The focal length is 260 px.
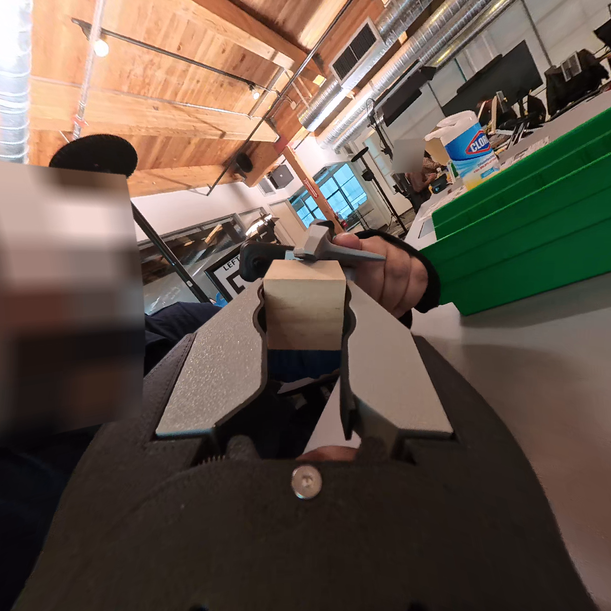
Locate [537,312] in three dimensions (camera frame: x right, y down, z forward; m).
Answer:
(0.220, 0.007, 0.244)

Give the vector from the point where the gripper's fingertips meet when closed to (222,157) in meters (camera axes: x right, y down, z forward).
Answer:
(-1.585, -2.836, 4.769)

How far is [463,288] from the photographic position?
28.9 centimetres

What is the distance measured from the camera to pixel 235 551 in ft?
0.14

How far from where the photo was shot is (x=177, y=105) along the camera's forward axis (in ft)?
10.89

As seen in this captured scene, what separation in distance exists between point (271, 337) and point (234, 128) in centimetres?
491.1

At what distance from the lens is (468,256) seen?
268mm

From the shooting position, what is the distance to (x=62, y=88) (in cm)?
228.4

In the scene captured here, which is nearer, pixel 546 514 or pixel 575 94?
pixel 546 514

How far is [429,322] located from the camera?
0.35m

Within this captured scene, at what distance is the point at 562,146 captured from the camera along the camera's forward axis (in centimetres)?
33.6

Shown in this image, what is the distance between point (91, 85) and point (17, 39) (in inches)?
61.01

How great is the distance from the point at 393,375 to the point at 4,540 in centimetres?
36.8

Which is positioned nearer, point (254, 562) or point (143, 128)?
point (254, 562)

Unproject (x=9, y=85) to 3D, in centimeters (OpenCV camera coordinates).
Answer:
(-166.6, -124.0, 144.2)

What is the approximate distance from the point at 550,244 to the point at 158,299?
440.0 centimetres

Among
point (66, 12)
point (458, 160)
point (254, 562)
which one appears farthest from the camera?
point (66, 12)

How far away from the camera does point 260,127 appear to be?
449.0cm

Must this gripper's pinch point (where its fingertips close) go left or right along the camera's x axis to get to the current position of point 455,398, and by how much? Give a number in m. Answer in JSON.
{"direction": "right", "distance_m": 0.042}

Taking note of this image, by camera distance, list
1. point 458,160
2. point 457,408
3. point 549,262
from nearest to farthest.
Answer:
point 457,408 → point 549,262 → point 458,160

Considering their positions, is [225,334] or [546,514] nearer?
[546,514]

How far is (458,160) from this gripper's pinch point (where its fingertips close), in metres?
0.73

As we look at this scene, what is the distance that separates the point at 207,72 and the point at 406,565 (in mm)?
4482

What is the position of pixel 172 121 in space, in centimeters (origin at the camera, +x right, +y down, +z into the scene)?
(-164.6, -228.4, 317.5)

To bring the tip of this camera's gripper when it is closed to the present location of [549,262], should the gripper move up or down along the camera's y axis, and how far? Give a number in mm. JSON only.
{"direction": "up", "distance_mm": 26}

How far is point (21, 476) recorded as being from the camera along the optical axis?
24.6 centimetres

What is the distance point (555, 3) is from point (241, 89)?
5792 millimetres
